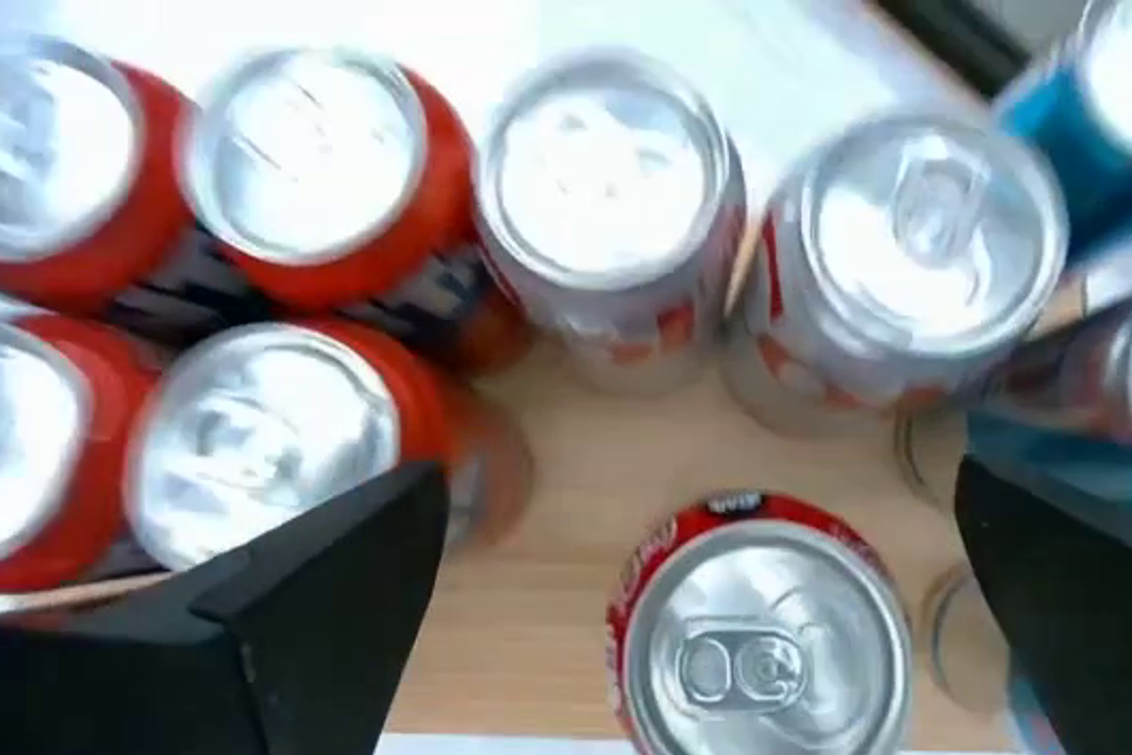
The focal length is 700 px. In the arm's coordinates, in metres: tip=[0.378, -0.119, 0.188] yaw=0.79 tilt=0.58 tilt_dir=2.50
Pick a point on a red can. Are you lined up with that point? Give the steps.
Red can: pixel (751, 636)
Spot straight below the gripper: (702, 506)
Offset right in the picture ≈ 0.009 m
Offset up in the picture ≈ -0.025 m
Picture right, in the arm's axes = (cos(yaw), sin(yaw)) = (cos(0.79), sin(0.79)) = (0.704, 0.710)
Picture up, in the arm's axes = (-sin(yaw), cos(yaw)) = (-0.710, 0.704)
Move = offset right × picture right + offset up × picture up = 0.009 × (0.704, 0.710) + (-0.025) × (-0.710, 0.704) = (0.024, -0.011) m
Goal = tip + move = (0.378, -0.119) + (0.024, -0.011) = (0.402, -0.130) m
Length of the move = √(0.024² + (-0.011)²) = 0.026 m
Lined up (within 0.02 m)? 0.026 ≥ 0.02, so no
